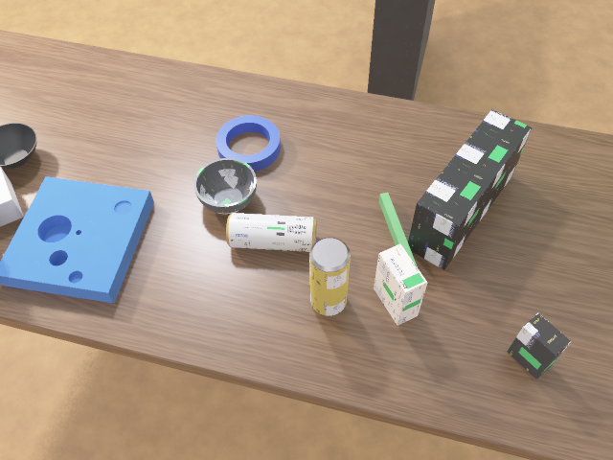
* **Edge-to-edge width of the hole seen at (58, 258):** 2.8 centimeters
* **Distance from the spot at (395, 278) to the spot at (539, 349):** 20.3 centimeters
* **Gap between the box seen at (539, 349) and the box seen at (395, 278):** 13.1 centimeters
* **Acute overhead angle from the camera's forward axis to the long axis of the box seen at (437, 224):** 38 degrees
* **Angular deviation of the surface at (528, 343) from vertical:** 0 degrees
